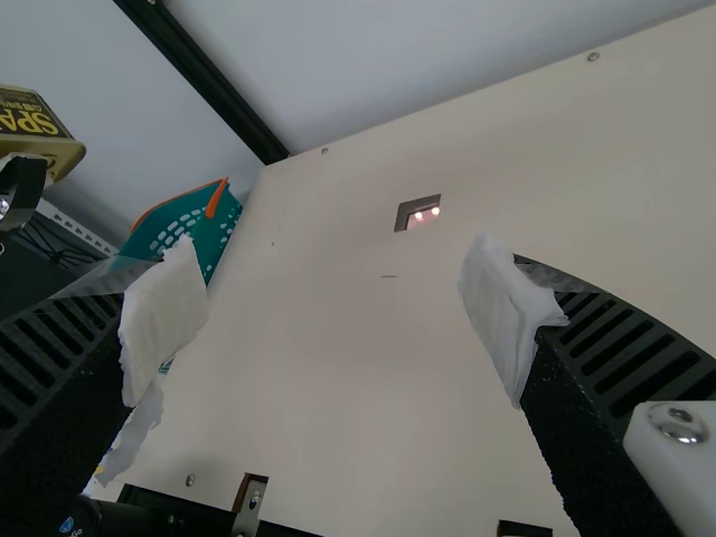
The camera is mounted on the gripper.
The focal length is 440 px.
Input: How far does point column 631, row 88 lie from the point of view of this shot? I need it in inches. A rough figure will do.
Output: roughly 20 in
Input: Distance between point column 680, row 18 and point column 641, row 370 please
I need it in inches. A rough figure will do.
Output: roughly 25 in
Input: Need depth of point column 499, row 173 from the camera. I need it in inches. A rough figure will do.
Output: roughly 21 in
